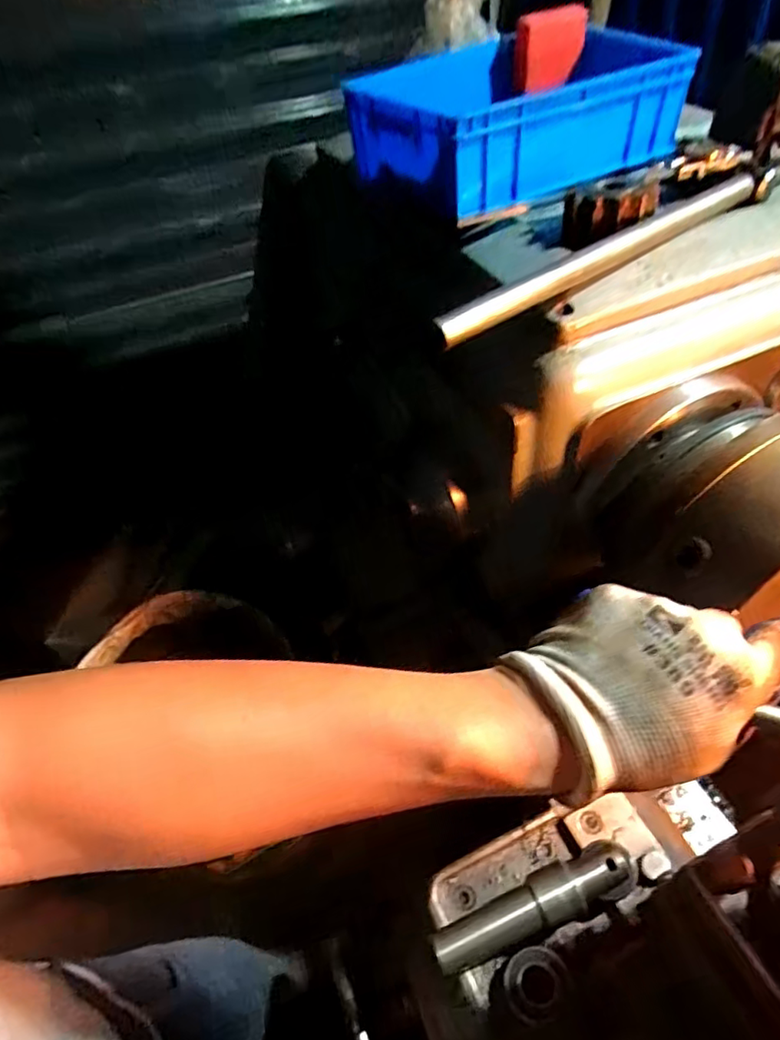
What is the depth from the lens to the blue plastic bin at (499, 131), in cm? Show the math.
Edges: (353, 156), (697, 66)
Real size parallel to the image plane: about 34.7 cm
Size in pixels = sqrt((697 - 353)^2 + (156 - 66)^2) = 356 px
Focal length: about 570 px
Distance = focal length * real size / size in pixels = 570 * 34.7 / 356 = 55.6 cm
